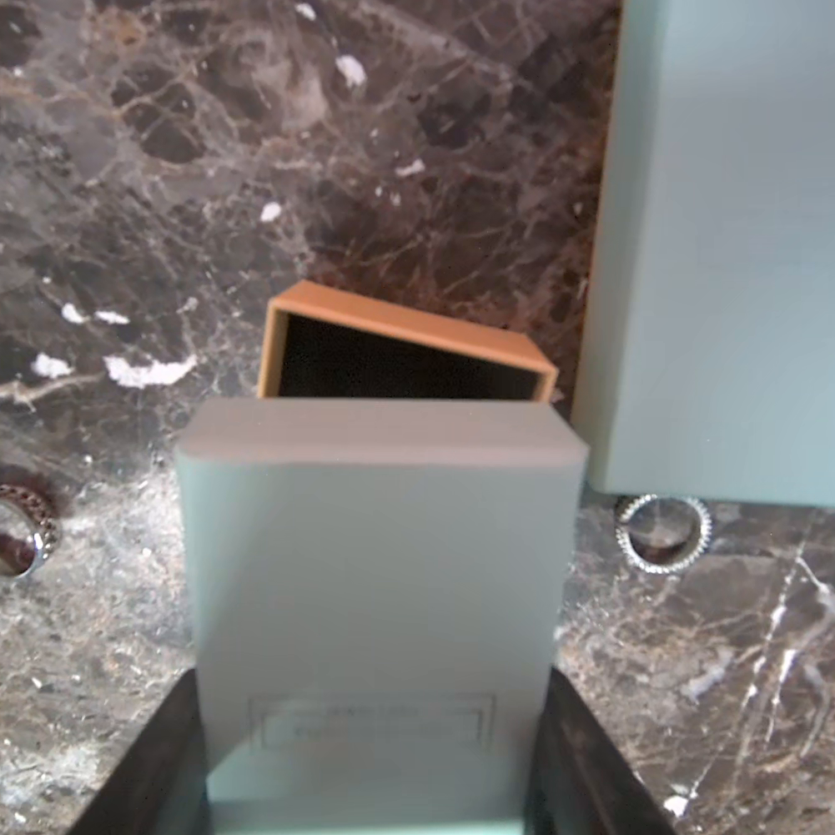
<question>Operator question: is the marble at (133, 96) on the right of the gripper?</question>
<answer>Nope</answer>
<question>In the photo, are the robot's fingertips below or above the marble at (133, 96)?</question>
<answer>Below</answer>
